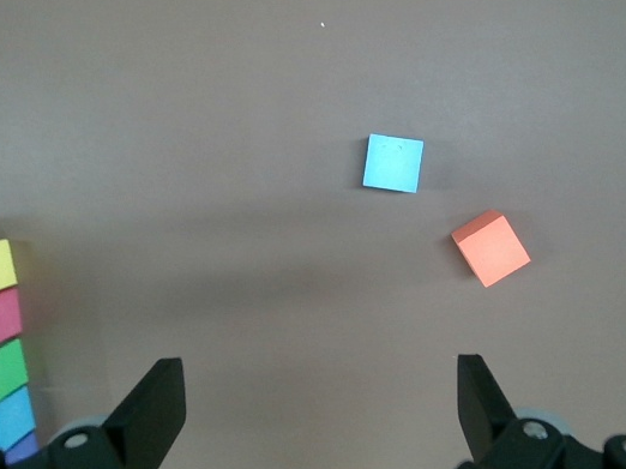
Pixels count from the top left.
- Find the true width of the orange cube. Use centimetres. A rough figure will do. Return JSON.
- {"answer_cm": 6}
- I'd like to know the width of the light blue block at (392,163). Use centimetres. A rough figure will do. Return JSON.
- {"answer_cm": 6}
